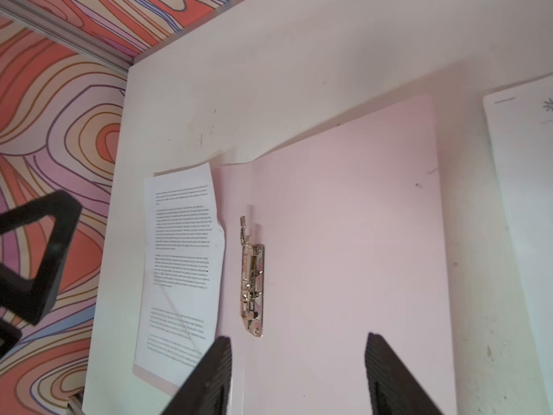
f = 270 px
**Question:** If the camera photo were rotated 360 degrees, which side of the metal clip would the pink folder appear on: left or right?
(A) right
(B) left
**Answer:** (A)

**Question:** If the metal clip tows the pink folder behind it, which way is the pair heading in the image, left or right?
(A) left
(B) right
**Answer:** (A)

